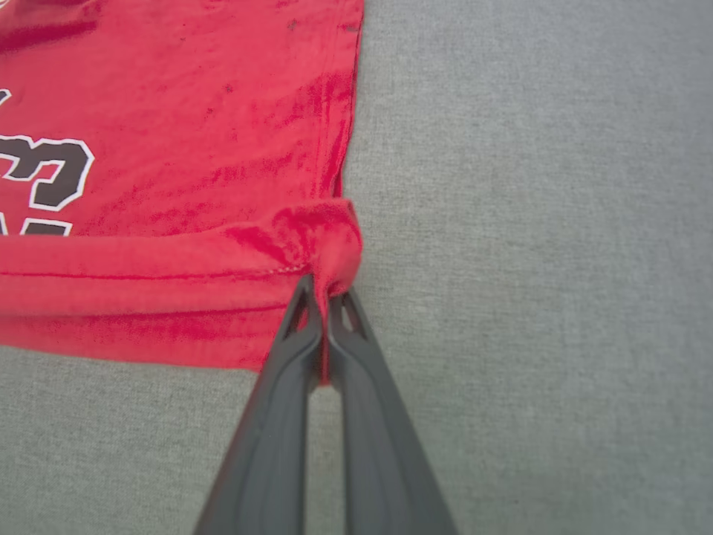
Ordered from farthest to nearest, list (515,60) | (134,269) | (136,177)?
(515,60) → (136,177) → (134,269)

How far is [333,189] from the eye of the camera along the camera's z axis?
182 mm

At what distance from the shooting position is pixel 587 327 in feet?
0.56

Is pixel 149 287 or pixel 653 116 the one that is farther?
pixel 653 116

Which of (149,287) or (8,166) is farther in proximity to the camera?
(8,166)

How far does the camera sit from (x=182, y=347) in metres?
0.16

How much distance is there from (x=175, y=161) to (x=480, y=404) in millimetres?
190

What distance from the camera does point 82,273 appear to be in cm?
14.6

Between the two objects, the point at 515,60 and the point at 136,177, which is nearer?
the point at 136,177

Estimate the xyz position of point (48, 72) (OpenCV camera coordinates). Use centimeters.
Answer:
(-19.9, -12.7, 21.0)

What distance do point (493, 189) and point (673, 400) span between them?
0.396 feet

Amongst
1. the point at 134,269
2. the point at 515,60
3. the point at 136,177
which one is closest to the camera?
the point at 134,269

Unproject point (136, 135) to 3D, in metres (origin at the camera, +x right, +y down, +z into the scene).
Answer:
(-0.124, -0.074, 0.191)

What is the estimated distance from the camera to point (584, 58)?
0.23 m

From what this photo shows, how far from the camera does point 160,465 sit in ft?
0.49

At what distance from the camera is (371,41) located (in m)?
0.23

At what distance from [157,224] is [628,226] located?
0.23 m

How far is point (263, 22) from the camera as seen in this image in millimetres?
230

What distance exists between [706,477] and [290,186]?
0.728 ft

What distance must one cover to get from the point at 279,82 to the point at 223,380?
0.17 meters

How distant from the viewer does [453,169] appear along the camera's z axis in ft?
0.63

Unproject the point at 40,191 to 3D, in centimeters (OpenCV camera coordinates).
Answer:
(-17.1, -4.1, 17.7)

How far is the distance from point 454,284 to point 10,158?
0.25 m
